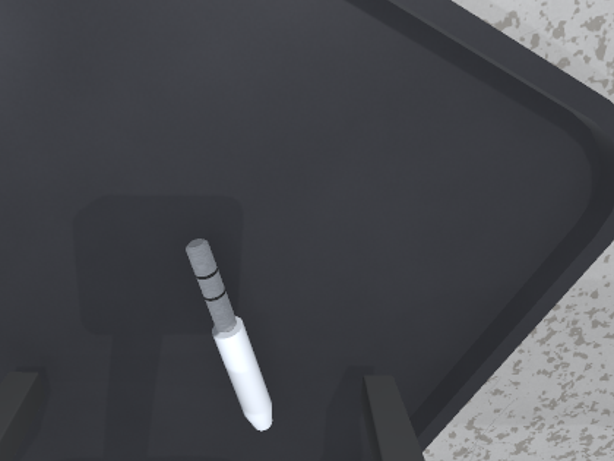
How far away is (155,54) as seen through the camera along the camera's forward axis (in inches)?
4.27

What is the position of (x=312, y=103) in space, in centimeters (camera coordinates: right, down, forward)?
(0.1, -3.3, 11.9)

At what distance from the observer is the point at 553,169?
0.447 feet

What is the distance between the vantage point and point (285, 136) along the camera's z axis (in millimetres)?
122

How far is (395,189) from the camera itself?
0.133m

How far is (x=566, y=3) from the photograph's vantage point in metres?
0.118

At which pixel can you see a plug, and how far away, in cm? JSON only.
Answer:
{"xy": [231, 338], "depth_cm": 14.0}

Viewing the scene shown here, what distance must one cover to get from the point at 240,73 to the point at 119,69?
1.15 inches

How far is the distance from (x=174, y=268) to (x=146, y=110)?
1.85 inches

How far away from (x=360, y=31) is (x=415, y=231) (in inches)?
2.32

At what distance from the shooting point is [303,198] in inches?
5.17

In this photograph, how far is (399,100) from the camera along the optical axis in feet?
0.398

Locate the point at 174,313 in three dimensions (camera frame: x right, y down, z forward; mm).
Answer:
(-40, 25, 145)

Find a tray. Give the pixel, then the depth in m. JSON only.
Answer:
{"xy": [155, 128], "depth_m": 0.117}

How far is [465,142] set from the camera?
0.129 meters

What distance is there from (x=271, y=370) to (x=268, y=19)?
0.357ft
